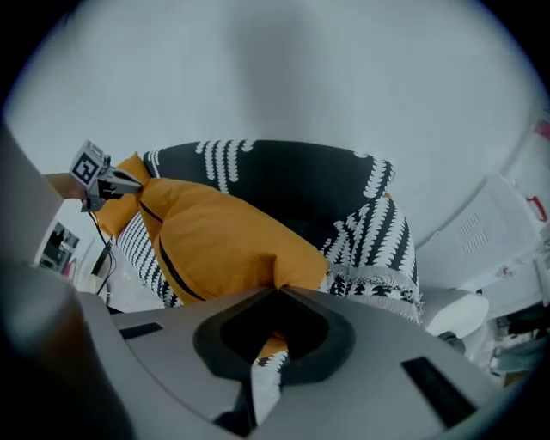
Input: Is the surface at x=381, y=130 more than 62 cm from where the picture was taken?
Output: Nope
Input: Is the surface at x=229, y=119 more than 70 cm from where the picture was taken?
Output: Nope
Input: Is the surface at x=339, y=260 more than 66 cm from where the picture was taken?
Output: Nope
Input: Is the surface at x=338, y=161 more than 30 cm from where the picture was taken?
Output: Yep
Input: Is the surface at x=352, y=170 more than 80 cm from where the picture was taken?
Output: Nope
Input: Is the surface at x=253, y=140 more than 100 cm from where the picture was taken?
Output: Nope
